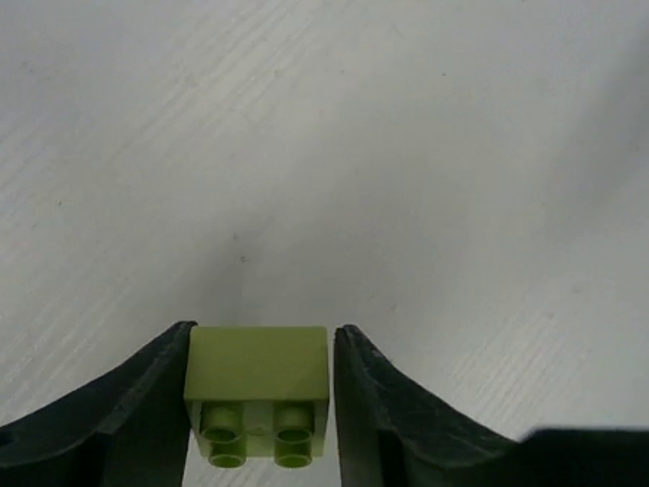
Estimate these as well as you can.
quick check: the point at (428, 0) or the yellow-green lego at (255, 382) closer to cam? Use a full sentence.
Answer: The nearer to the camera, of the point at (428, 0) and the yellow-green lego at (255, 382), is the yellow-green lego at (255, 382).
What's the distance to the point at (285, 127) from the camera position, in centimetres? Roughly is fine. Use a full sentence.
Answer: The point at (285, 127) has a depth from the camera of 20 cm.
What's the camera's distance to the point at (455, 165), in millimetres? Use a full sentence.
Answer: The camera is separated from the point at (455, 165) by 225 mm.
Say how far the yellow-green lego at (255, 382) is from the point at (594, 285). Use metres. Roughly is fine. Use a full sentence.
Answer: The yellow-green lego at (255, 382) and the point at (594, 285) sit about 0.18 m from each other.
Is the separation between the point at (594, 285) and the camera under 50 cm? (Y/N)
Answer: Y
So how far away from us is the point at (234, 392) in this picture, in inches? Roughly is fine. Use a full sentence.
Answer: From the viewpoint of this photo, the point at (234, 392) is 5 in away.
